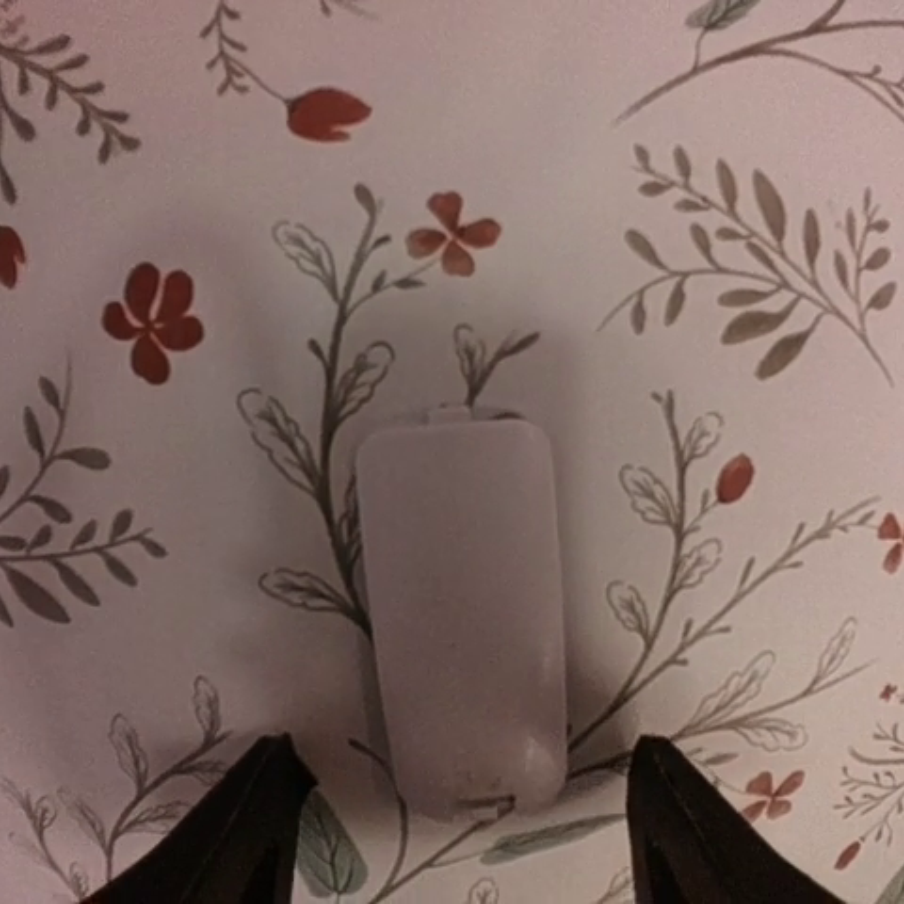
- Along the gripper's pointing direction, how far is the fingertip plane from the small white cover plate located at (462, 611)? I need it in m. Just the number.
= 0.012
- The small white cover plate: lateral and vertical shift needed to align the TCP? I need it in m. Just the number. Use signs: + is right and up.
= (0.000, 0.025)
